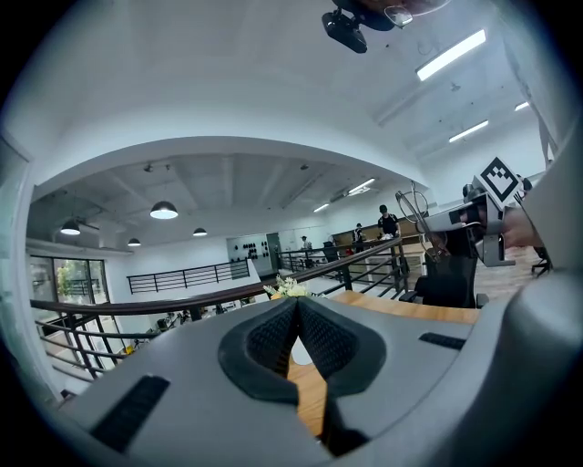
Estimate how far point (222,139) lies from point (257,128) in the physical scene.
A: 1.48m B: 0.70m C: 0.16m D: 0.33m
D
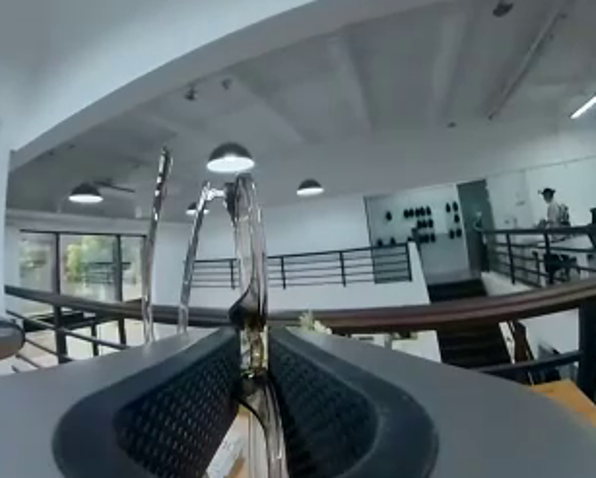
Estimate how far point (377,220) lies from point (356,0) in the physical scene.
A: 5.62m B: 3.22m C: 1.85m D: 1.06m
A
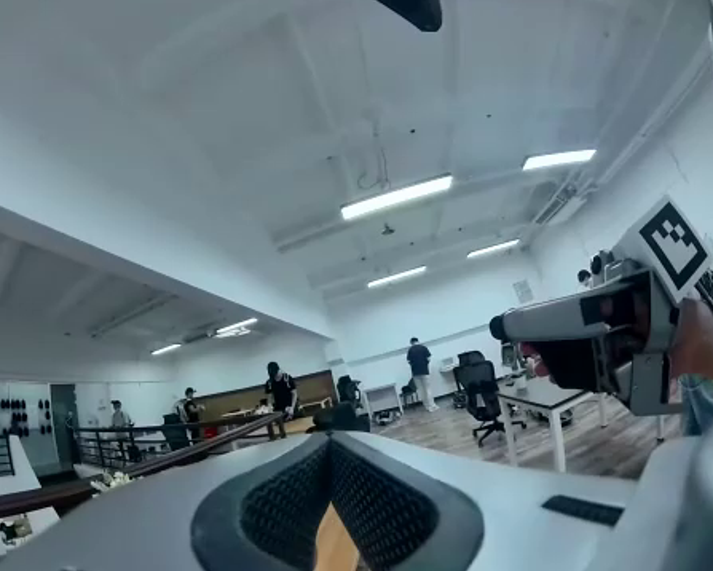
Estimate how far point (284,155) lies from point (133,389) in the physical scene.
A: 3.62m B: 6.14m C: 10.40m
B
